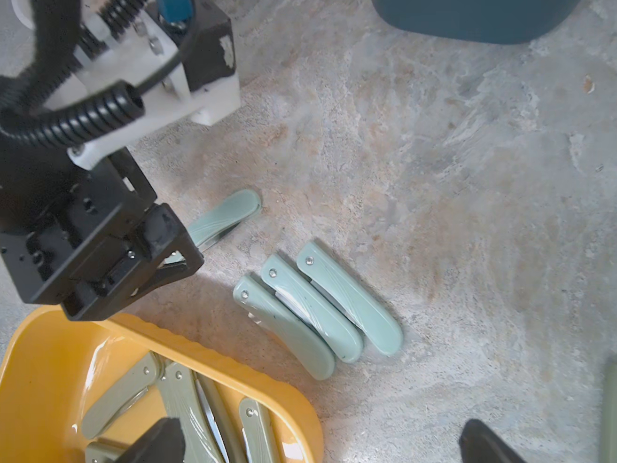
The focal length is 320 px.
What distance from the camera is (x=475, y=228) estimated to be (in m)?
0.221

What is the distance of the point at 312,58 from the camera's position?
0.927 feet

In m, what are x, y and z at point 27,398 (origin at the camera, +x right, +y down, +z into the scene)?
(-0.221, 0.123, 0.250)

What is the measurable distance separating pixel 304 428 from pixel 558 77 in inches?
10.92

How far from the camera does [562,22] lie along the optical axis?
22.7 centimetres

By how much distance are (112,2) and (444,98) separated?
8.42 inches

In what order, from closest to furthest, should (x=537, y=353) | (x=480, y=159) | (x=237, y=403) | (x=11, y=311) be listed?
(x=537, y=353)
(x=480, y=159)
(x=237, y=403)
(x=11, y=311)

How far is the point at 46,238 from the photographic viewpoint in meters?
0.155

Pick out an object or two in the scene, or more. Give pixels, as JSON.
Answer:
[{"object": "yellow plastic tray", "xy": [197, 349]}]

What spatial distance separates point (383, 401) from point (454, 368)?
54 millimetres

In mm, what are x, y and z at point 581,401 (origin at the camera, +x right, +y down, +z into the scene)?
(170, 98, 185)

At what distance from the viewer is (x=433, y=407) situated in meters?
0.209

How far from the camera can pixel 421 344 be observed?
0.717 feet

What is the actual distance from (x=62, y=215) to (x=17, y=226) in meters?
0.020

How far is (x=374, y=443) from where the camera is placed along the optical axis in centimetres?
21.7

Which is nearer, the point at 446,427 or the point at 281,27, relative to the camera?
the point at 446,427

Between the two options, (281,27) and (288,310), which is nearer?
(288,310)

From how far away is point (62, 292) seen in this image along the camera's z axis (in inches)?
6.21
